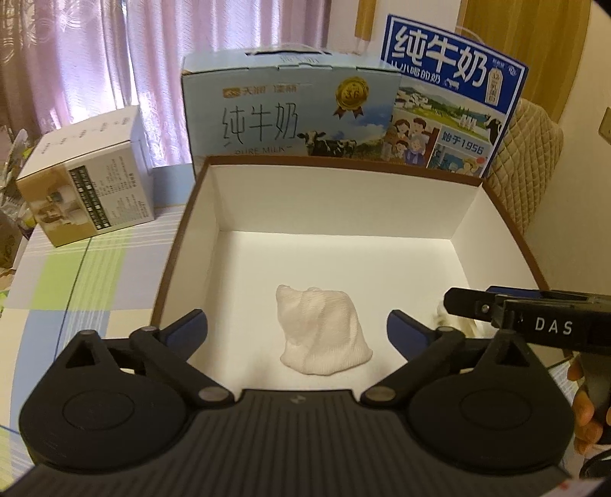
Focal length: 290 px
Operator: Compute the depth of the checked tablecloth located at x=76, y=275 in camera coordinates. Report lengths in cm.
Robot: 29.6 cm
